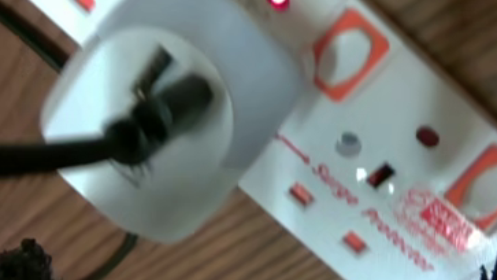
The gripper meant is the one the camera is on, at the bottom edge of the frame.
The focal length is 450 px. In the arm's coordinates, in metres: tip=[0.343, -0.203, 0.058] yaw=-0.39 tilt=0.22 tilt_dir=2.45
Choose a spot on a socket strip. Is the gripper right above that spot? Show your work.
Socket strip: pixel (389, 176)
Where the gripper would land: (306, 176)
Error right in the image ≈ 0.024 m
Error up in the image ≈ 0.003 m
Image right, in the arm's axes = (cos(yaw), sin(yaw)) = (cos(-0.39), sin(-0.39)) = (0.925, -0.380)
Image up, in the arm's axes = (-sin(yaw), cos(yaw)) = (0.380, 0.925)
Move = error right * image right + error up * image up = 0.024 * (0.925, -0.380) + 0.003 * (0.380, 0.925) = (0.023, -0.006) m
Target = tip + move = (0.343, -0.203) + (0.023, -0.006) = (0.366, -0.209) m
Distance to move = sqrt(0.023^2 + (-0.006)^2) = 0.024 m
Lined up (within 0.02 m)? 0.024 >= 0.02, so no
